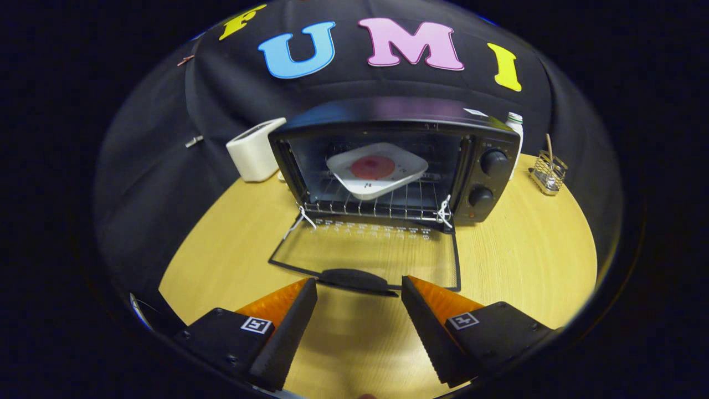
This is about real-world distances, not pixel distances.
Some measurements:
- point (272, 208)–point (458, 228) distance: 409 millimetres
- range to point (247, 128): 636 millimetres
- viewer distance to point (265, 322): 64 millimetres
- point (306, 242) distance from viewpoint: 314 millimetres
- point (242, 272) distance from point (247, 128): 720 millimetres
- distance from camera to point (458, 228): 281 millimetres
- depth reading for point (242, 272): 270 millimetres
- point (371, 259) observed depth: 266 millimetres
